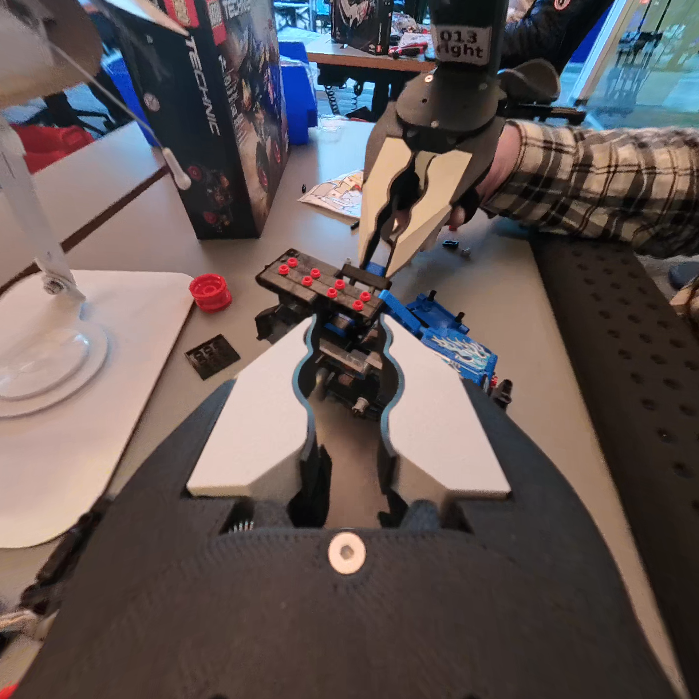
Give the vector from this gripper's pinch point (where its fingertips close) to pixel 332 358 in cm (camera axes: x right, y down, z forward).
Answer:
(-1.0, 2.1, 1.3)

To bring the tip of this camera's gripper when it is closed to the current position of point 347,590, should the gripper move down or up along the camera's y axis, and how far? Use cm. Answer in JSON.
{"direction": "down", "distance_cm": 5.2}

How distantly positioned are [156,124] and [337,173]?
25.9cm

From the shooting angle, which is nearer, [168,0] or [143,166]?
[168,0]

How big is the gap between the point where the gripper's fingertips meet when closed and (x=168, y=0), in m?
0.254

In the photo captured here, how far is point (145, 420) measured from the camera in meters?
0.203

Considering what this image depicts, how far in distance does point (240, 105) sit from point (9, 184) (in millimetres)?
185

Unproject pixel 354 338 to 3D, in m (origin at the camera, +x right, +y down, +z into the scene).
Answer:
(0.003, -0.007, 0.172)

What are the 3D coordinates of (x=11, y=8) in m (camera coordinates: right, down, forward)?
(-0.156, -0.157, 0.135)

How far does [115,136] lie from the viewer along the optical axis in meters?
0.513

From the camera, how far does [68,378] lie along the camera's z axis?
8.32 inches

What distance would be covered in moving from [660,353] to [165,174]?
0.608 m

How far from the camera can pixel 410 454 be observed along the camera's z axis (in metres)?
0.070

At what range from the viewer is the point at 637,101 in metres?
3.091

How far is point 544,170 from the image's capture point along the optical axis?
11.04 inches

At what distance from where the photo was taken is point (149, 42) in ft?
0.691

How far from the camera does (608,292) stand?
0.874 feet

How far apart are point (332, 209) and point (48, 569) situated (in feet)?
1.282

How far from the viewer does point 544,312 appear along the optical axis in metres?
0.279

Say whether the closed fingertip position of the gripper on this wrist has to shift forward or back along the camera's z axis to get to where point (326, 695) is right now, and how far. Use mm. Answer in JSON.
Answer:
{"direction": "back", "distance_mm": 115}

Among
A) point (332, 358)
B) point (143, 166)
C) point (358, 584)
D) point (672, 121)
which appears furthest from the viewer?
point (672, 121)

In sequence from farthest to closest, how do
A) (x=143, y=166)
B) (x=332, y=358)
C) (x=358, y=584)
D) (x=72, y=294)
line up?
(x=143, y=166)
(x=72, y=294)
(x=332, y=358)
(x=358, y=584)

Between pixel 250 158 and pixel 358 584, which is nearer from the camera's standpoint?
pixel 358 584

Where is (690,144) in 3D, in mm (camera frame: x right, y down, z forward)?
(308, -185, 264)

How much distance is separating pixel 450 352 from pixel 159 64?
299mm

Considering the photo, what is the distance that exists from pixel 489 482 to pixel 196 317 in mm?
266

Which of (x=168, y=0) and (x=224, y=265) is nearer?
(x=168, y=0)
